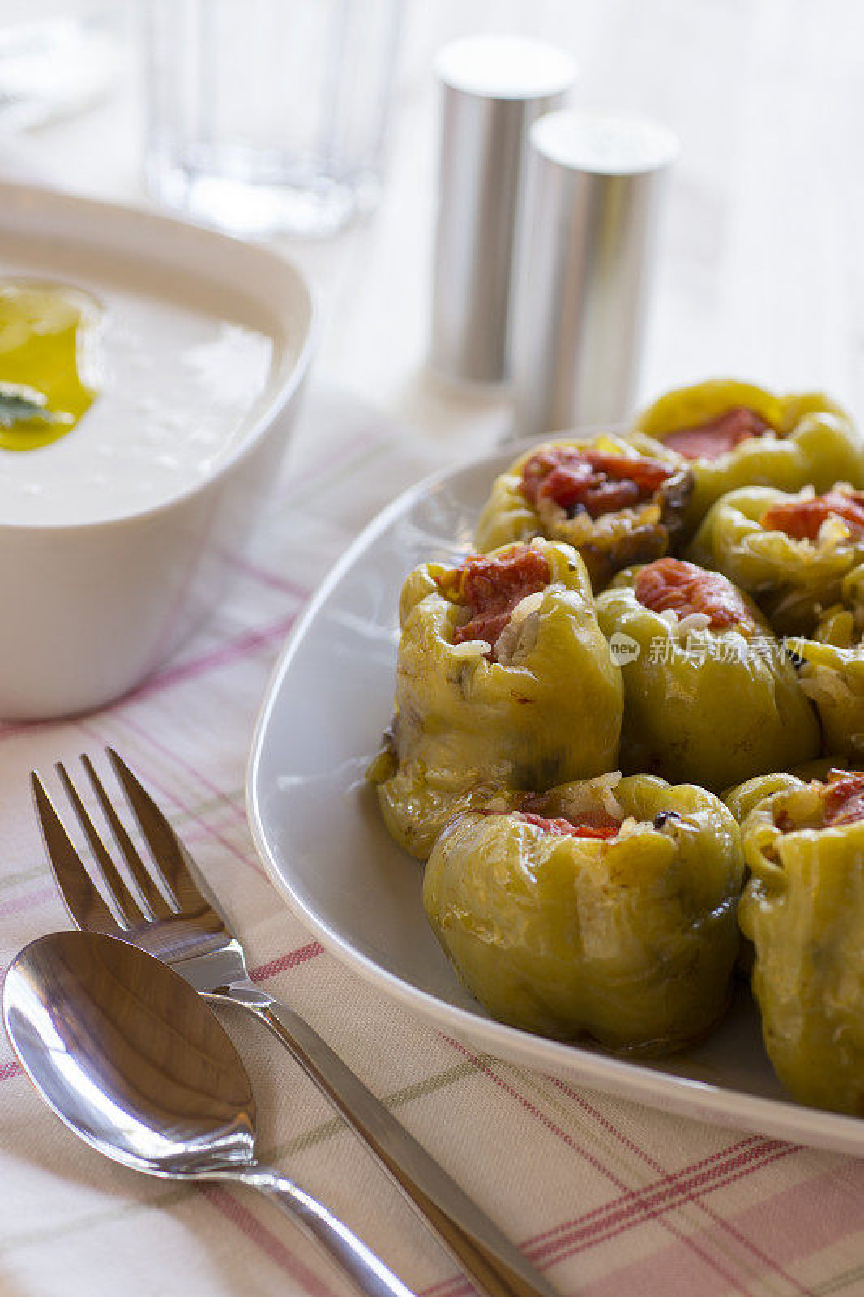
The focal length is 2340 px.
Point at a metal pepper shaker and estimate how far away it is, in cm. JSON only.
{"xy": [485, 192], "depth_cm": 67.7}
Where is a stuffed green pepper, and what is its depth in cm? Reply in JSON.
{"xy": [496, 686], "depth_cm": 44.8}
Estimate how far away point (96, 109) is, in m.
0.884
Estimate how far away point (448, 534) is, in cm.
55.8
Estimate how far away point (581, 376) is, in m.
0.655
